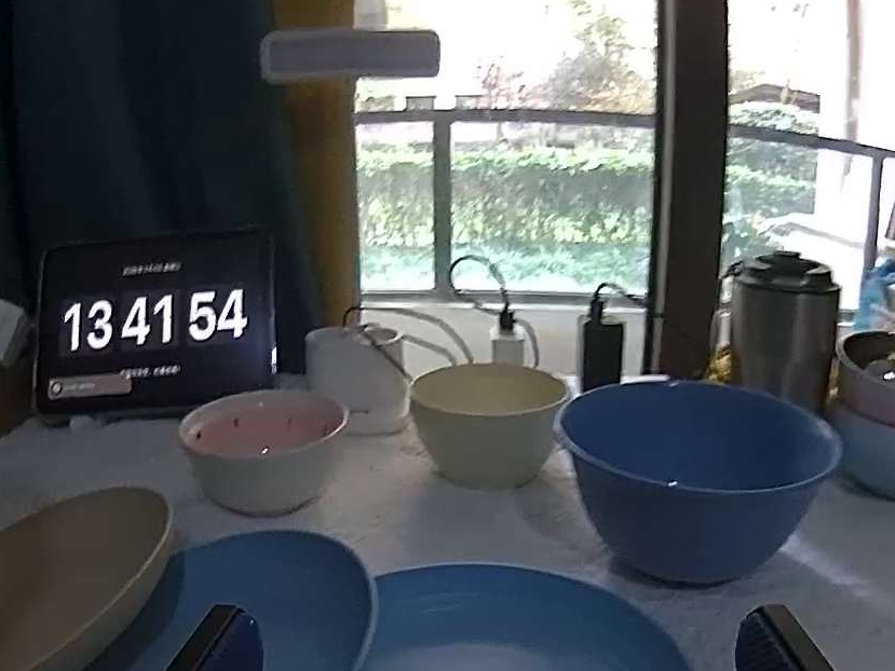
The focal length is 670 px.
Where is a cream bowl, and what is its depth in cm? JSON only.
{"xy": [491, 422], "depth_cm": 43.8}
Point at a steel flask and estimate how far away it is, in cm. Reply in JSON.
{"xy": [783, 336], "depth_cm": 44.2}
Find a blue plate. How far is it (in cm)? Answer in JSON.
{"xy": [281, 616], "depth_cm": 28.1}
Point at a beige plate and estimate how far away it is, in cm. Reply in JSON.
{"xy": [32, 605], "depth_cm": 30.9}
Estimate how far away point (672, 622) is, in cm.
33.3
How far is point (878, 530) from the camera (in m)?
0.404
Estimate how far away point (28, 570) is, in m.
0.324
